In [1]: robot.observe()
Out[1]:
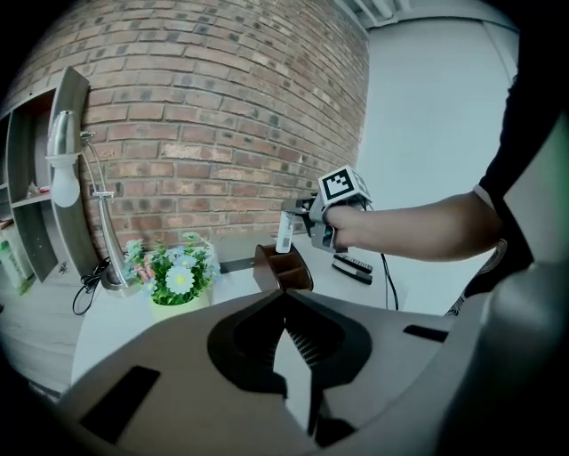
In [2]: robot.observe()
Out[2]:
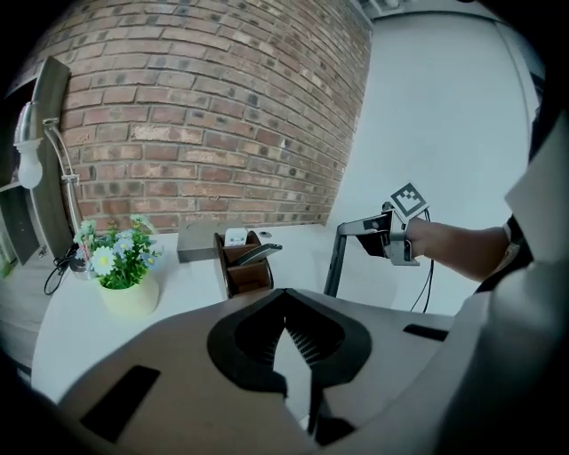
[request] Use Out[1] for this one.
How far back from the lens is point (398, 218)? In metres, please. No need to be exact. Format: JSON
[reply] {"result_m": 0.16}
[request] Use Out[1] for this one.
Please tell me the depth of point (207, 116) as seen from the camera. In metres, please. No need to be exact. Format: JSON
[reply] {"result_m": 0.33}
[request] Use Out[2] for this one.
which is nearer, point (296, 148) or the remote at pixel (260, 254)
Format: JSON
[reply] {"result": "remote at pixel (260, 254)"}
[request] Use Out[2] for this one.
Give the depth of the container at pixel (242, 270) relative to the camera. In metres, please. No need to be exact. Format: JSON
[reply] {"result_m": 0.27}
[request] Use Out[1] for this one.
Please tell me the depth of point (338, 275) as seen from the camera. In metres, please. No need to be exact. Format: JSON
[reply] {"result_m": 0.48}
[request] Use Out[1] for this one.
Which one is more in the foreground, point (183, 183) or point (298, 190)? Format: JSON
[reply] {"result": "point (183, 183)"}
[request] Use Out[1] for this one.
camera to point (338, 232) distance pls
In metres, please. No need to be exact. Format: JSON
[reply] {"result_m": 0.24}
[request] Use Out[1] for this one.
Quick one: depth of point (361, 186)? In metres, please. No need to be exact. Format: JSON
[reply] {"result_m": 0.22}
